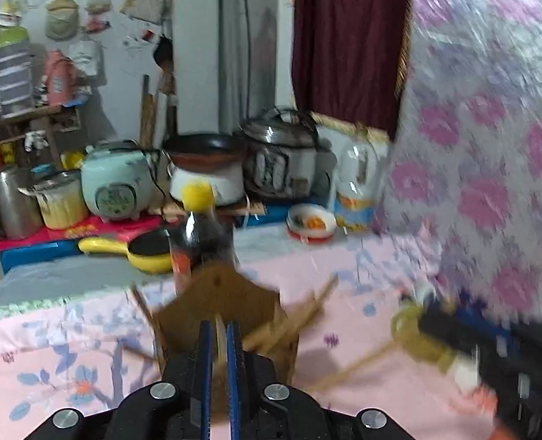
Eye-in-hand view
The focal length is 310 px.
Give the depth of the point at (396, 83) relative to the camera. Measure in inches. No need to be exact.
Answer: 26
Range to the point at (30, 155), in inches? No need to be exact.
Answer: 58
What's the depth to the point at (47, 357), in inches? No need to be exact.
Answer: 15
